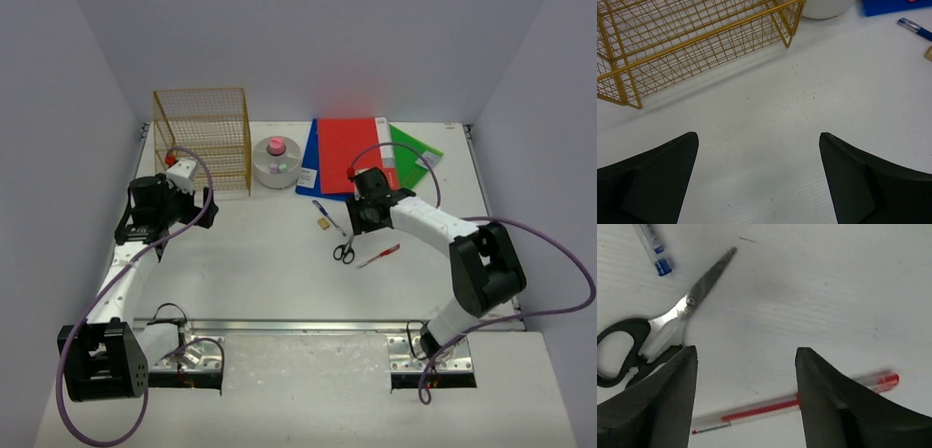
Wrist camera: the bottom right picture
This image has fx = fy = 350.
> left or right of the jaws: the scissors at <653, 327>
Left.
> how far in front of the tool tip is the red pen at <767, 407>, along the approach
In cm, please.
1.9cm.
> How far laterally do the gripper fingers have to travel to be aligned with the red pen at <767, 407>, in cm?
1.4cm right.
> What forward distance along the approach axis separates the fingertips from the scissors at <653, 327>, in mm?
43mm.
